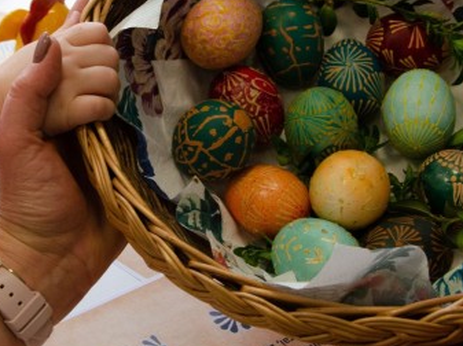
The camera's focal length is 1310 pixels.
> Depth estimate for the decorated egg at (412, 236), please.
about 727 mm
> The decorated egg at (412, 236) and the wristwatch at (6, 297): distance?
about 226 mm
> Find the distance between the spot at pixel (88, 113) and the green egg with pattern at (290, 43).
about 161 mm
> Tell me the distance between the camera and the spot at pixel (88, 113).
about 710 mm
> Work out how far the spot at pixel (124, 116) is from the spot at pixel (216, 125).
about 53 mm
